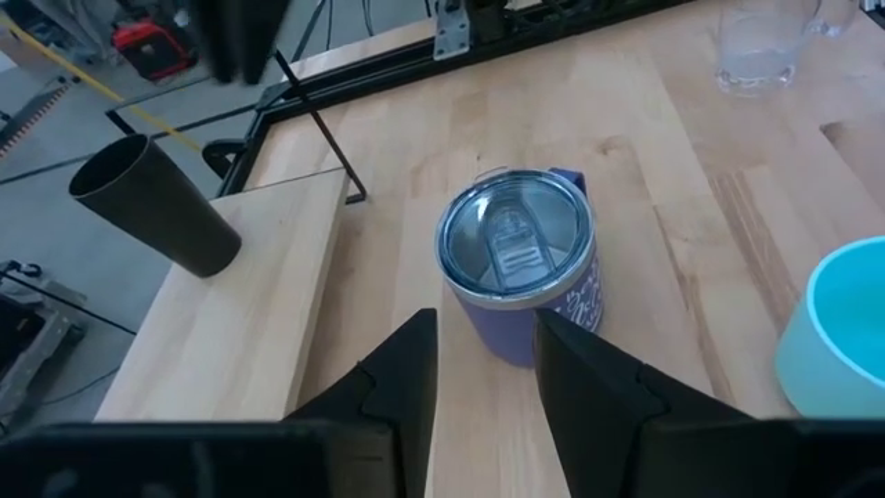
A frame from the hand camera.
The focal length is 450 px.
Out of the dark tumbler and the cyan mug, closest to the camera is the cyan mug.
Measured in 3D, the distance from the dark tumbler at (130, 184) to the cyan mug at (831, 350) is 18 inches.
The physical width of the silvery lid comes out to 4 inches.
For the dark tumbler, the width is 3 inches.
